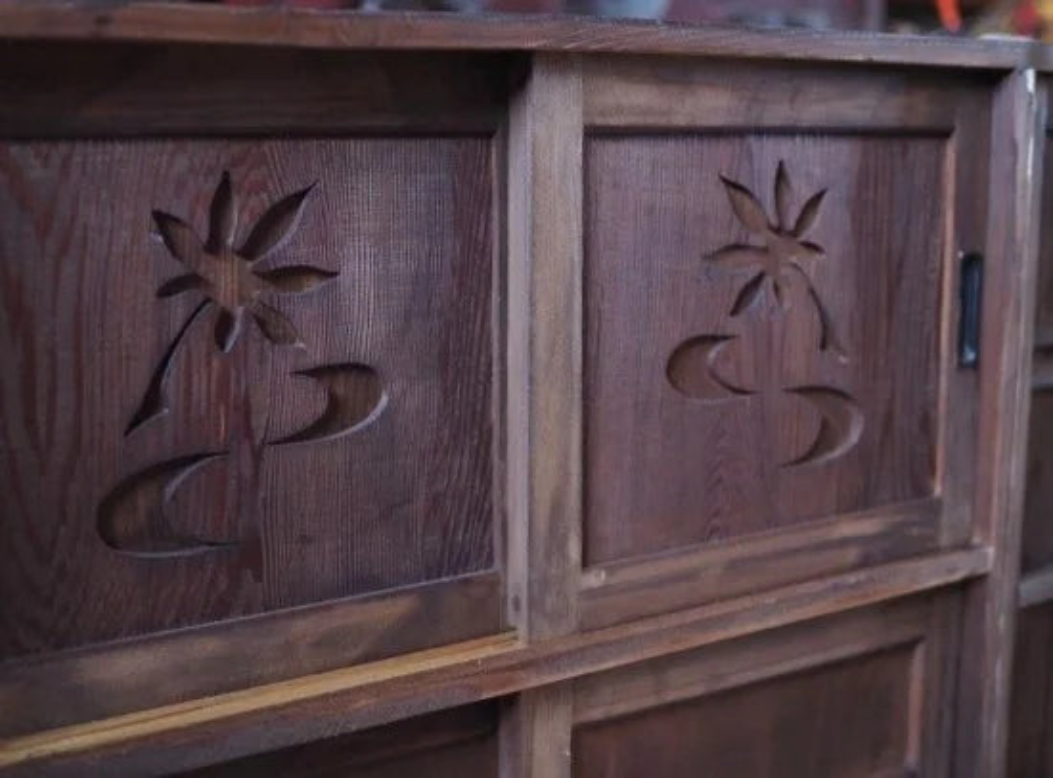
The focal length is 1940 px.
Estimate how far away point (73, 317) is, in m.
1.135
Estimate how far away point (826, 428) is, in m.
1.431
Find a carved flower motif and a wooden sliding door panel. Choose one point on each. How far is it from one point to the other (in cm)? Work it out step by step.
Carved flower motif: pixel (774, 250), depth: about 137.8 cm
Wooden sliding door panel: pixel (770, 328), depth: about 138.0 cm
Difference across the image: about 5.6 cm
Depth difference = 138.0 - 137.8 = 0.2 cm
Total distance = sqrt(difference across the image^2 + depth difference^2) = sqrt(5.6^2 + 0.2^2) = 5.6 cm
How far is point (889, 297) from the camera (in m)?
1.443
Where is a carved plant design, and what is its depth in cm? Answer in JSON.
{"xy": [232, 307], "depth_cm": 118.1}
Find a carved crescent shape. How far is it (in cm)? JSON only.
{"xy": [154, 512], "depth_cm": 117.4}
